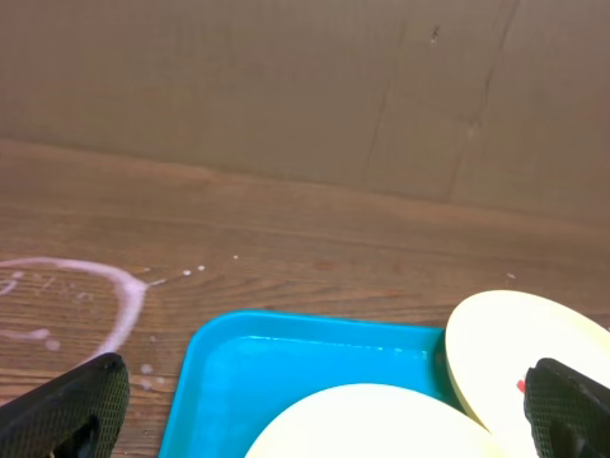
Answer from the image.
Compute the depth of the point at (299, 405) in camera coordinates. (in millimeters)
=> 258 millimeters
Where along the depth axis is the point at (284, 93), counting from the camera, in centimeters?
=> 57.0 centimeters
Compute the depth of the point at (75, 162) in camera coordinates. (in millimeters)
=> 543 millimeters
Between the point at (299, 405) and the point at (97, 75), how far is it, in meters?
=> 0.499 meters
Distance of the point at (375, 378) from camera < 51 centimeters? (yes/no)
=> yes
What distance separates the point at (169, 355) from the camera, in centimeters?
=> 30.4 centimeters
